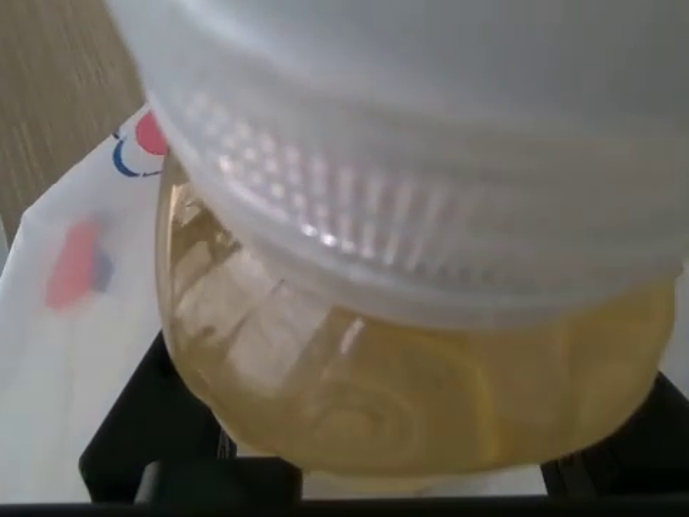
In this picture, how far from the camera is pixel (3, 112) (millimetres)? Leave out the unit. 237
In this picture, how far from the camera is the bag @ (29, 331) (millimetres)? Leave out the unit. 142
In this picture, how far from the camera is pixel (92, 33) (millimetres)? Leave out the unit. 258
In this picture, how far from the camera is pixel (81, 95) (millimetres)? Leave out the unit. 241
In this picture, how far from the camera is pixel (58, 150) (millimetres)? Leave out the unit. 226
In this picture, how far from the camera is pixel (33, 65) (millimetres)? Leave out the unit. 250
